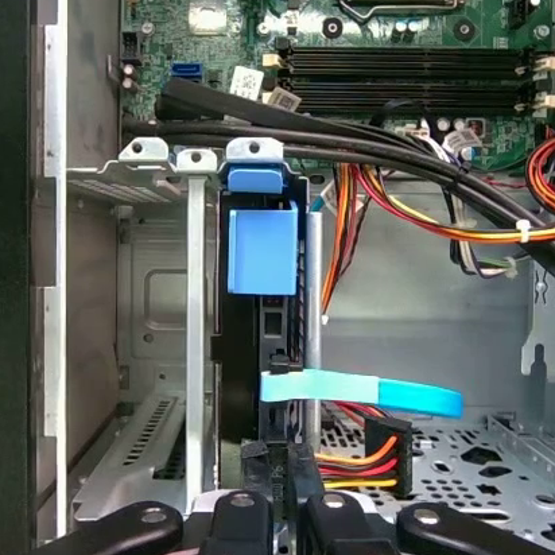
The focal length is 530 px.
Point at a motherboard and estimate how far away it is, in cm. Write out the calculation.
Position in the image: (348, 19)
Edges: (123, 47), (551, 47)
Apparent size = 551 − 123 = 428 px
True size ≈ 24.3 cm
Depth = focal length × true size / apparent size = 530 × 24.3 / 428 = 30.1 cm
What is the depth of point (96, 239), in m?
0.27
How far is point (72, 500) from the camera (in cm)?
17.7
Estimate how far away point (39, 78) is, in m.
0.15
